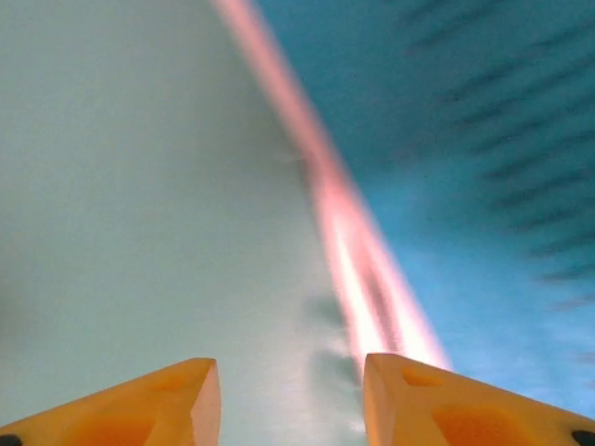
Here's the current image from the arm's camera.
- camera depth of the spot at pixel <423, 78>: 4.3 inches.
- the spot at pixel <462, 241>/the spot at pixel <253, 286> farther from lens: The spot at pixel <253, 286>.
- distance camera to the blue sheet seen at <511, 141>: 4.2 inches.
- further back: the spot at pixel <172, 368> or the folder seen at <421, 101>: The folder seen at <421, 101>.
